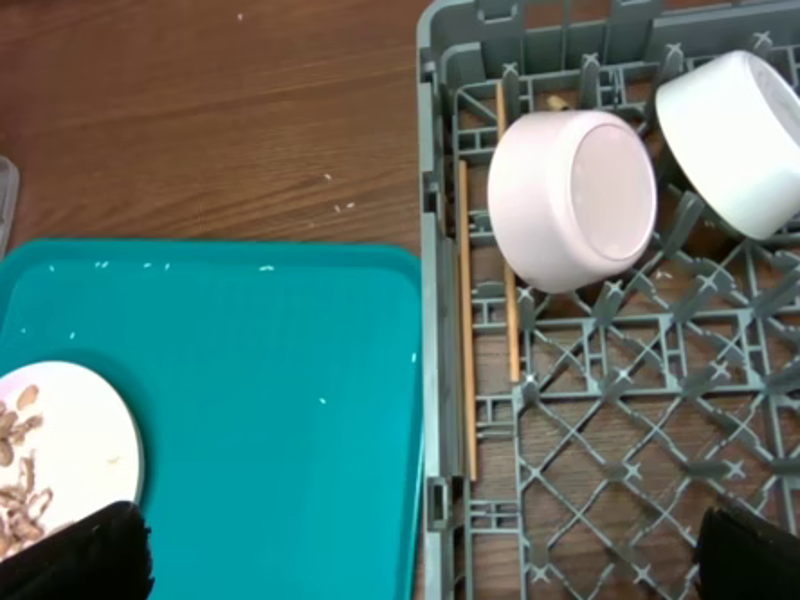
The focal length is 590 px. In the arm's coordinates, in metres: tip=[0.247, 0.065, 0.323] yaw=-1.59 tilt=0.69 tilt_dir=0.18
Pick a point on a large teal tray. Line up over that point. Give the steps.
Large teal tray: pixel (251, 339)
Going straight down, the gripper lands at: (500, 485)
Gap right in the picture ≈ -0.199 m
Gap up in the picture ≈ 0.113 m
Picture right, in the arm's axes = (cos(yaw), sin(yaw)) = (cos(-1.59), sin(-1.59)) = (-0.019, -1.000)
Picture up, in the arm's axes = (-sin(yaw), cos(yaw)) = (1.000, -0.019)
Move = gap right × picture right + gap up × picture up = -0.199 × (-0.019, -1.000) + 0.113 × (1.000, -0.019) = (0.117, 0.197) m
New position = tip + move = (0.247, 0.065) + (0.117, 0.197) = (0.364, 0.262) m
Length of the move = √(0.117² + 0.197²) = 0.229 m
Lined up to begin with (within 0.02 m)? 0.229 ≥ 0.02, so no
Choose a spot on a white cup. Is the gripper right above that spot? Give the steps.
White cup: pixel (570, 172)
Going straight down, the gripper lands at: (500, 485)
Gap right in the picture ≈ 0.049 m
Gap up in the picture ≈ 0.172 m
Picture right, in the arm's axes = (cos(yaw), sin(yaw)) = (cos(-1.59), sin(-1.59)) = (-0.019, -1.000)
Picture up, in the arm's axes = (-sin(yaw), cos(yaw)) = (1.000, -0.019)
Move = gap right × picture right + gap up × picture up = 0.049 × (-0.019, -1.000) + 0.172 × (1.000, -0.019) = (0.171, -0.052) m
New position = tip + move = (0.247, 0.065) + (0.171, -0.052) = (0.418, 0.013) m
Length of the move = √(0.171² + (-0.052)²) = 0.179 m
Lined up (within 0.02 m)? 0.179 ≥ 0.02, so no
